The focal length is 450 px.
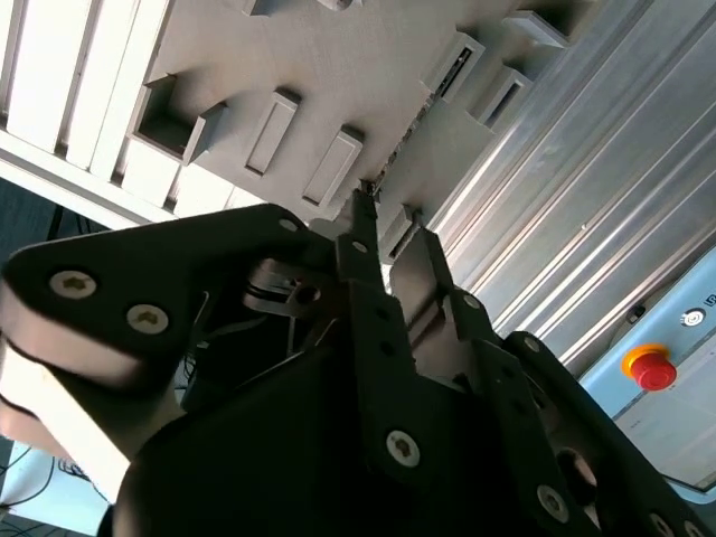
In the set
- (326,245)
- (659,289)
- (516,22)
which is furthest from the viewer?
(659,289)

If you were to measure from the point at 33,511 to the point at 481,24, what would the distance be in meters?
2.094

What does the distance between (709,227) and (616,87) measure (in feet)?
0.461

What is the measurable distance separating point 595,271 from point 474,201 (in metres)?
0.120

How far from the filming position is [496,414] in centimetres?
8.4

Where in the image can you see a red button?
[649, 367]

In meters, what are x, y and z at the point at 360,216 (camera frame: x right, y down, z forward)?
(0.001, -0.016, 0.149)

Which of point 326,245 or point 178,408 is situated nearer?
point 178,408

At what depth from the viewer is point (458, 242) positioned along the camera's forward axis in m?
0.341

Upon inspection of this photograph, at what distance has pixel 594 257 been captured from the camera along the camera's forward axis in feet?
1.135

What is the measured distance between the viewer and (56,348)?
6.6 centimetres

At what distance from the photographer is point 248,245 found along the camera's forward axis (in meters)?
0.102

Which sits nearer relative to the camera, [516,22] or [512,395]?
[512,395]

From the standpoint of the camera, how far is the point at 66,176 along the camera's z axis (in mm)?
317

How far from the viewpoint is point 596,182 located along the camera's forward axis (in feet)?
1.034

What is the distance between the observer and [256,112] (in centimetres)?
28.6

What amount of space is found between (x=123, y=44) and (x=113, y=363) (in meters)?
0.275

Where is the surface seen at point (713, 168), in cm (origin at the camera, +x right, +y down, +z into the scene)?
(25.2, -6.8, 30.9)
